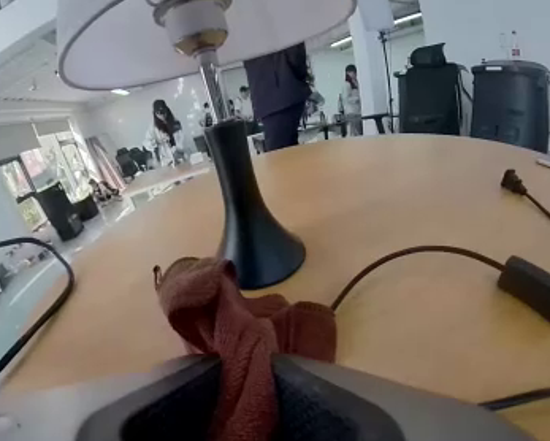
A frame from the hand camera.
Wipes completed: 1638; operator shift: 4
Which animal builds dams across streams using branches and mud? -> The beaver
what depth is the surface at (222, 251) at
Answer in millimetres. Leave out the unit. -> 226
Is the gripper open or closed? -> Closed on something
Need depth of the surface at (138, 316) from the camera. Answer in millimetres. Leave out the unit. -> 187
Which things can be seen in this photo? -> A table lamp, a reddish-brown cloth, black cables, a wooden table, gripper jaws, an office chair, a dark bin and several people are in view.
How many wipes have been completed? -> 1638 wipes have been completed.
What depth would a depth sensor at the camera report for the rust-brown cloth located at (240, 362)? Answer in millimetres. Leave out the unit. -> 92
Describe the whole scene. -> A gripper holds a reddish-brown cloth at the base of a lamp with a black base and a pale shade, on a light wooden table. Black cables lie on the table around it. Behind is a bright room with people, tables, an office chair and a large dark bin.
